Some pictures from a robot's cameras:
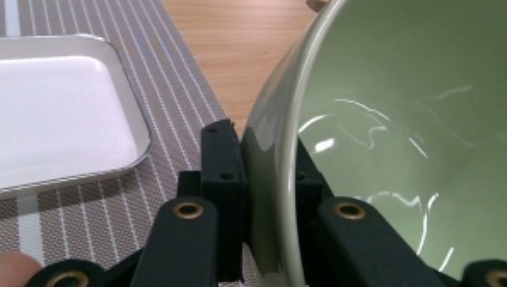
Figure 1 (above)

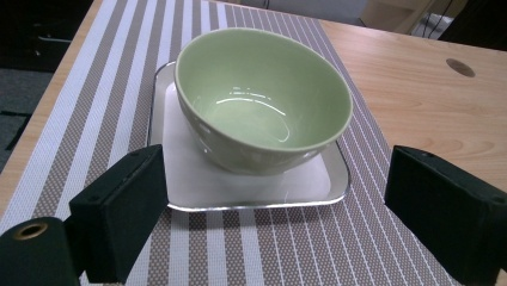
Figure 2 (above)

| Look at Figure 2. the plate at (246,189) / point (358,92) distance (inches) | 7.9 |
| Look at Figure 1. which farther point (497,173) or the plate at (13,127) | plate at (13,127) |
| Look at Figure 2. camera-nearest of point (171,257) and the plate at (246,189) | point (171,257) |
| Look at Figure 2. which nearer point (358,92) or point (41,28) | point (358,92) |
